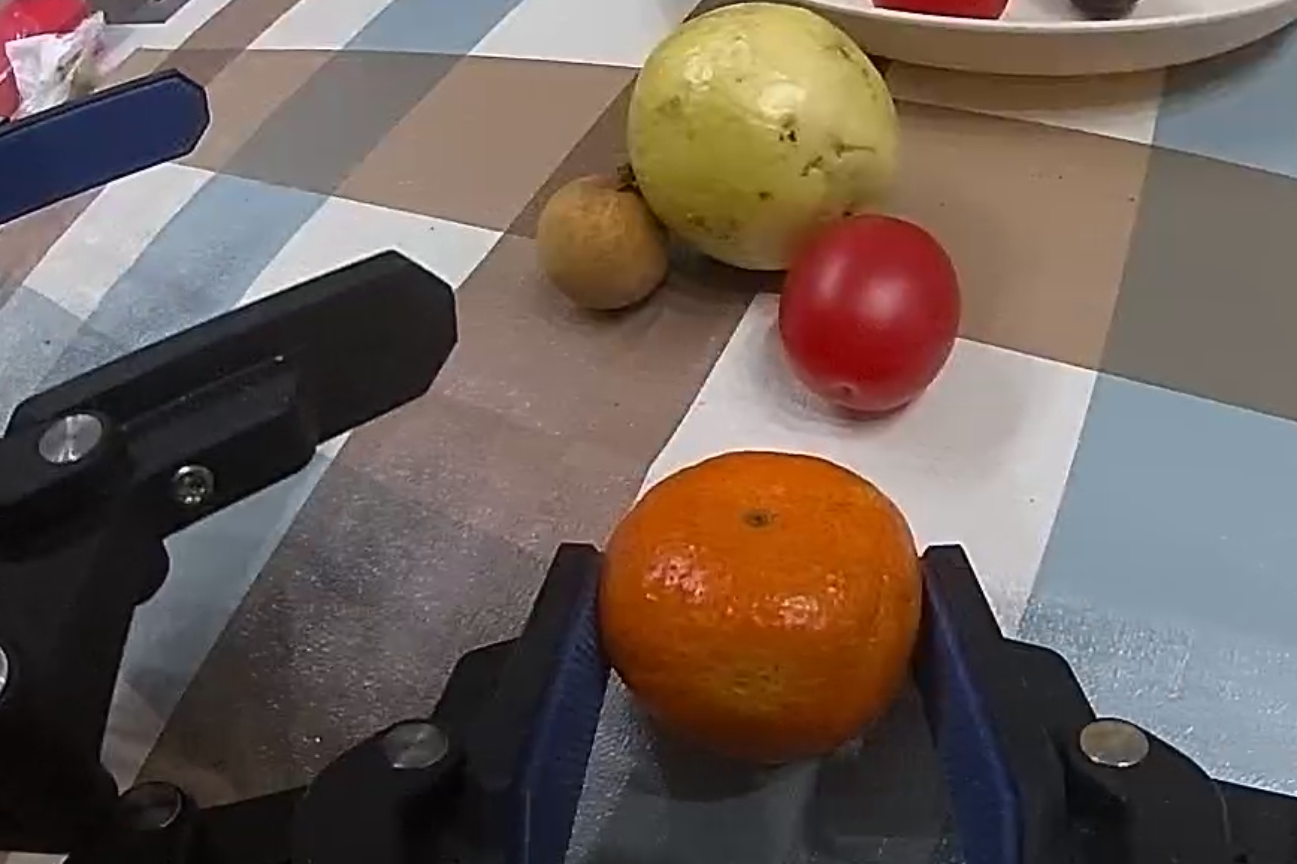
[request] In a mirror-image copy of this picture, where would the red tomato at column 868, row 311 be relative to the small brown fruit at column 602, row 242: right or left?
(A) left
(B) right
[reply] (A) left
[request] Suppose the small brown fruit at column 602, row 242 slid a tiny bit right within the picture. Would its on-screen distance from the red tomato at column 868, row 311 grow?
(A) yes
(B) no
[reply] (B) no
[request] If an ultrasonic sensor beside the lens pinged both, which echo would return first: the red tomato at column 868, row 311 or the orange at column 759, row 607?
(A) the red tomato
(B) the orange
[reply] (B) the orange
